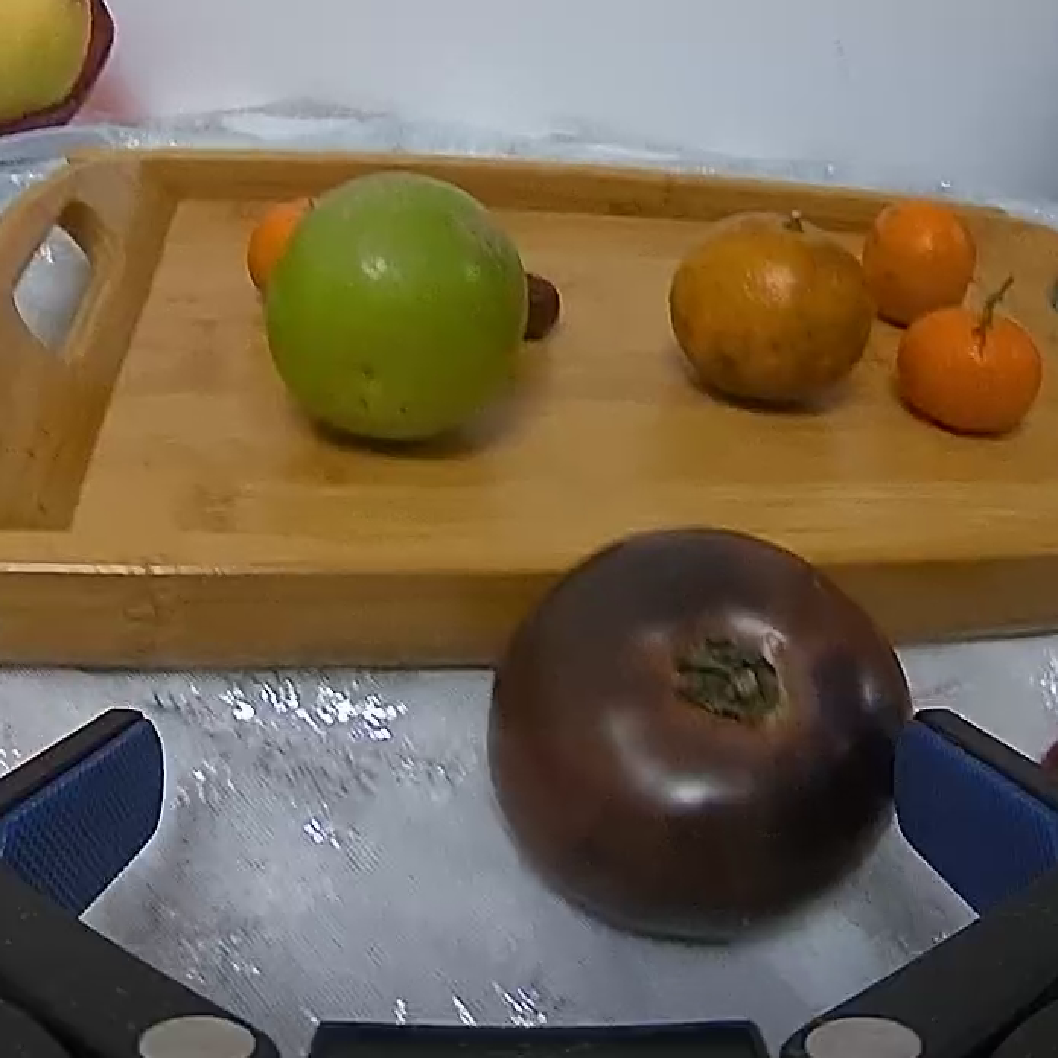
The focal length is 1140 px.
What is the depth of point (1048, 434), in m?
0.31
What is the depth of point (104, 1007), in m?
0.06
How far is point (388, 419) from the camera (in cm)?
24.4
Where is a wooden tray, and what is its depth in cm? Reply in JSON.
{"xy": [542, 493], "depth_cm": 25.2}
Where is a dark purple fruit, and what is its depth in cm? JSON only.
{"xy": [699, 732], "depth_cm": 15.3}
